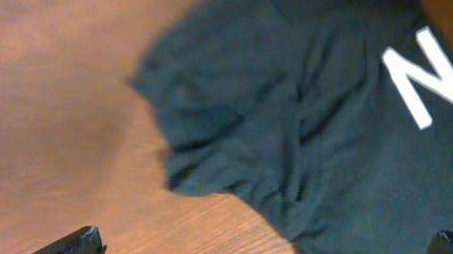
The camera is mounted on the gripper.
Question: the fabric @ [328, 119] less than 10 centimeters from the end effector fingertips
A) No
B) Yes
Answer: A

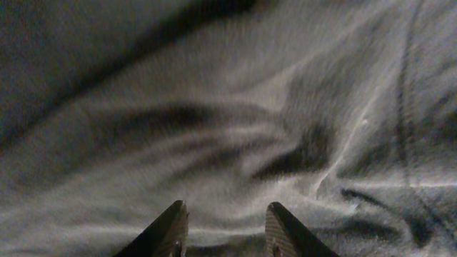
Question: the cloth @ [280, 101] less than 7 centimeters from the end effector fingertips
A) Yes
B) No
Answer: A

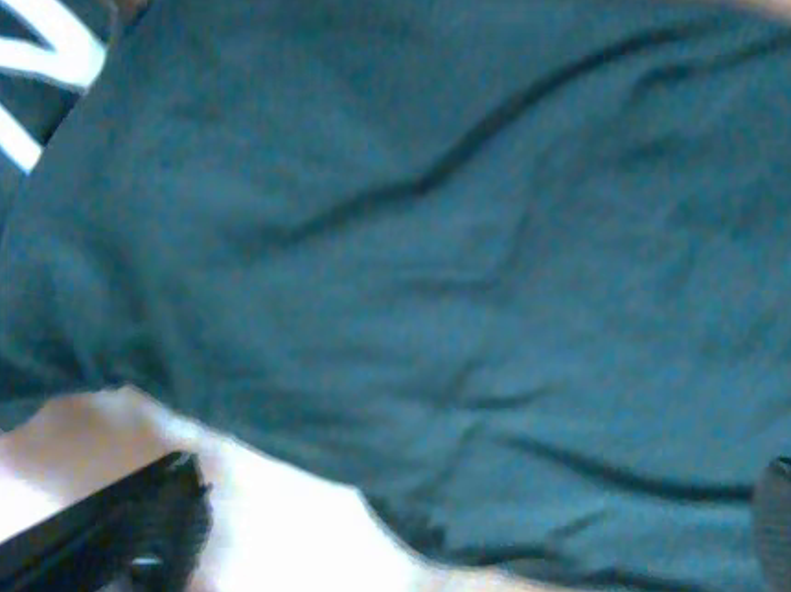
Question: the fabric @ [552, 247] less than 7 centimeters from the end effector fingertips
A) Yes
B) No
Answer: B

